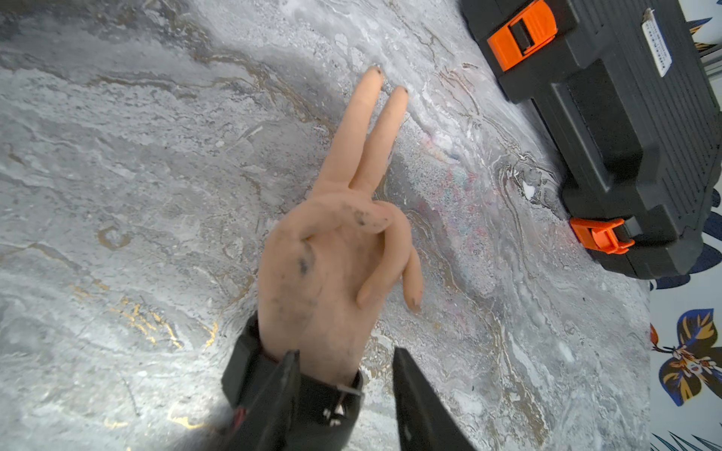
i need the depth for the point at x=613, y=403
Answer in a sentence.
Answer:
The point at x=613, y=403 has a depth from the camera of 35.1 cm.
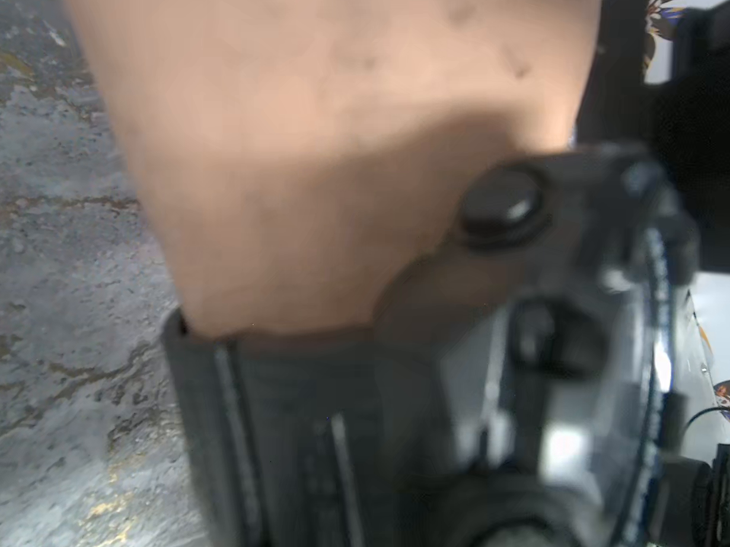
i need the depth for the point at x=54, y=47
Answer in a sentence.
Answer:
The point at x=54, y=47 has a depth from the camera of 13.7 cm.
